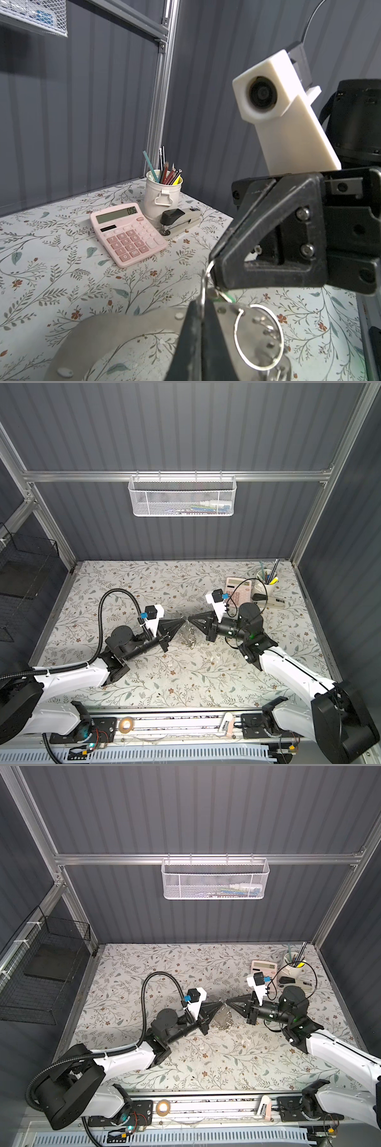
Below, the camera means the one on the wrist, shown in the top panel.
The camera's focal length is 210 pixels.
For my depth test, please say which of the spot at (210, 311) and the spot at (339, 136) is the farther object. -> the spot at (339, 136)
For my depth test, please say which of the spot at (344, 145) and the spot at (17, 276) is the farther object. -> the spot at (17, 276)
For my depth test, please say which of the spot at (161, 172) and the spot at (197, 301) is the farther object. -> the spot at (161, 172)
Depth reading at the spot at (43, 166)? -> approximately 545 mm
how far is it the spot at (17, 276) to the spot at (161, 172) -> approximately 339 mm
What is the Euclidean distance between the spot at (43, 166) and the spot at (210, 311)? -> approximately 598 mm
